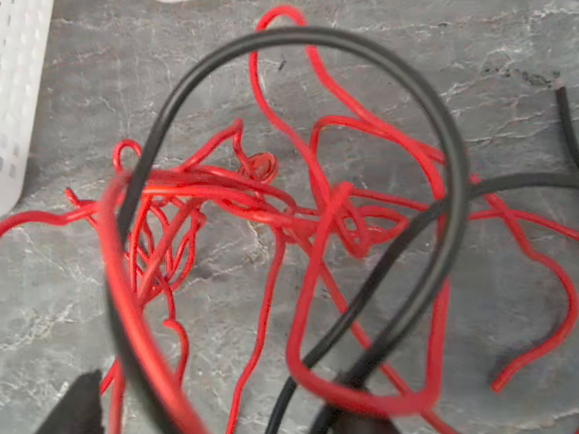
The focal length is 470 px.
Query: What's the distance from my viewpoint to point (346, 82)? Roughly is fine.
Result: 22 centimetres.
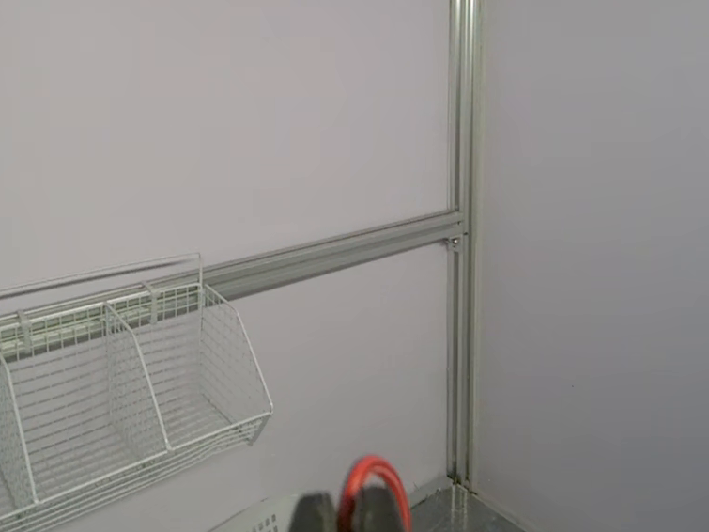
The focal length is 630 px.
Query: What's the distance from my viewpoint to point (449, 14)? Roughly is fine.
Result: 90 centimetres.
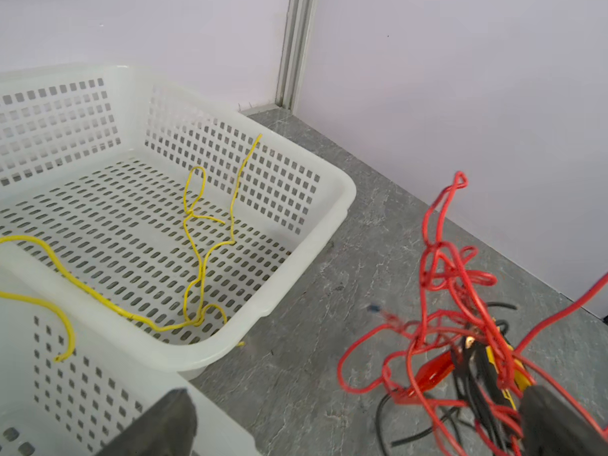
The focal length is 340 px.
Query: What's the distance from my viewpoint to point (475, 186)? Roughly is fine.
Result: 56 centimetres.
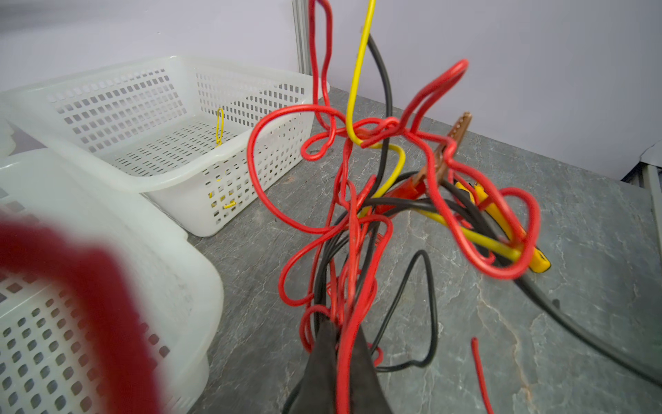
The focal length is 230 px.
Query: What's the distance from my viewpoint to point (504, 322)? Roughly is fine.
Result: 20 centimetres.
